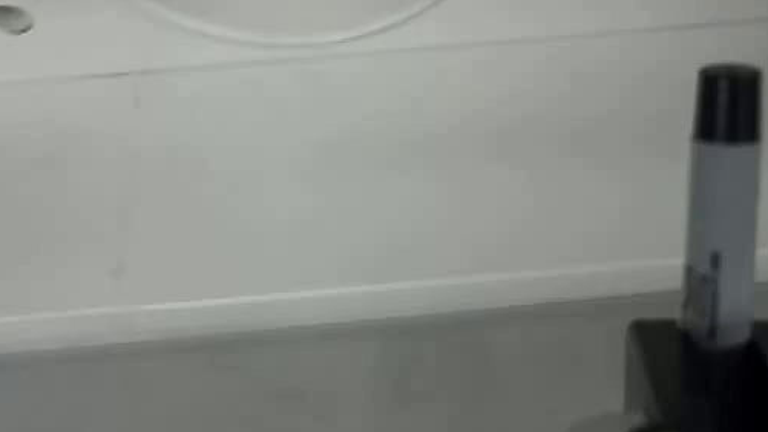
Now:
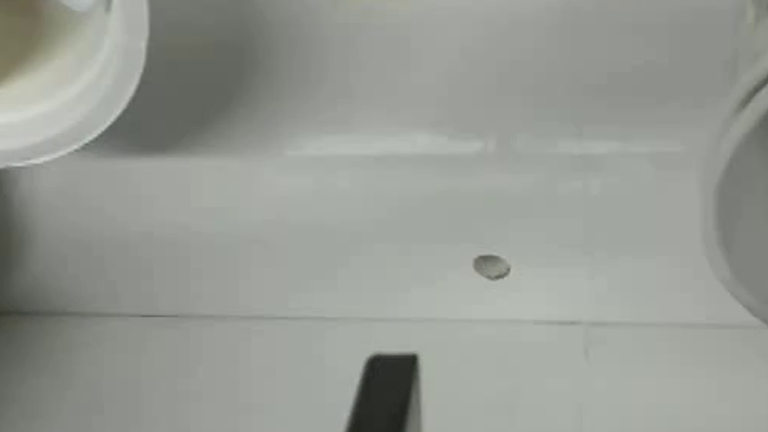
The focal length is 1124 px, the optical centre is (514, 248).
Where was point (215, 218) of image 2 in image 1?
out of view
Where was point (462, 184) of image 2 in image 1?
out of view
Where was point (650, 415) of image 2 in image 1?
[205, 158]
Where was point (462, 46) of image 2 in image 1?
out of view
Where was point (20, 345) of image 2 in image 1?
out of view
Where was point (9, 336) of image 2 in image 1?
out of view
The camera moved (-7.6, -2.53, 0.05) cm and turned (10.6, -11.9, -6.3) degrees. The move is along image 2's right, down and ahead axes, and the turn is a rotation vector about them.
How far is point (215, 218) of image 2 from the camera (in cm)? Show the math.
Same point in image 1: out of view, so can't triangulate
Estimated depth ≈ 43.2 cm
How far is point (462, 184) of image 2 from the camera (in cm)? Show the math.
Same point in image 1: out of view, so can't triangulate
Estimated depth ≈ 40.2 cm
